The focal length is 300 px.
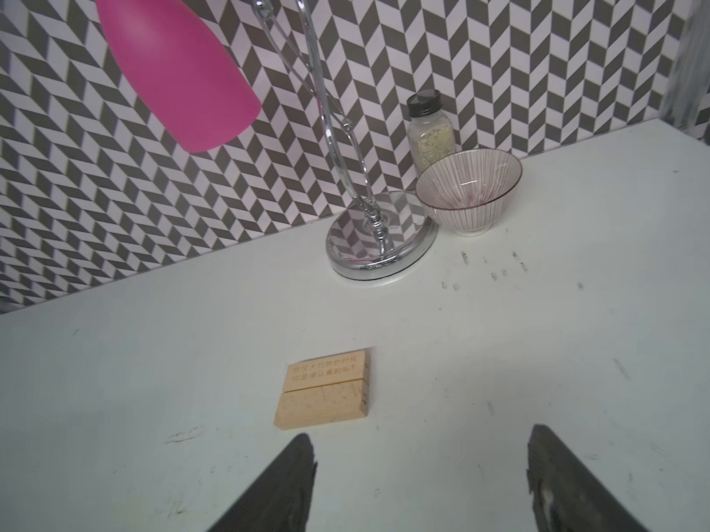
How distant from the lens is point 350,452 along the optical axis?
220 mm

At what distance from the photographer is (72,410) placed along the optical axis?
1.255ft

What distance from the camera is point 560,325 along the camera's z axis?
0.216m

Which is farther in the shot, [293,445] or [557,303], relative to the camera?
[557,303]

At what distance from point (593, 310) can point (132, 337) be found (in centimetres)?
53.2

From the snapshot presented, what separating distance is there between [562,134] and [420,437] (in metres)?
0.453

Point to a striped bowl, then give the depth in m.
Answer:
[469, 193], 0.352 m

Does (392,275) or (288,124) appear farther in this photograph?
(288,124)

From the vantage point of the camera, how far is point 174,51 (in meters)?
0.259

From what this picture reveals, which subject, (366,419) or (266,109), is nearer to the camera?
(366,419)

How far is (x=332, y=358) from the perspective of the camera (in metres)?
0.268

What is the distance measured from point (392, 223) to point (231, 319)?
0.224m

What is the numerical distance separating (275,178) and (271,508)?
46.5cm

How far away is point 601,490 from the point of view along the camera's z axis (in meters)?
0.052

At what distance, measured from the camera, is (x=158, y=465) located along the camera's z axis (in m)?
0.285

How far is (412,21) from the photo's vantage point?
35.4 cm

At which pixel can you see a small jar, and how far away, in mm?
[430, 133], 354 mm

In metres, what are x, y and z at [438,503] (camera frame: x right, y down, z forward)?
(0.052, 0.141, 0.174)

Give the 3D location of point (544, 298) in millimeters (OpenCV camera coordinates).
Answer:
(171, 27, 239)
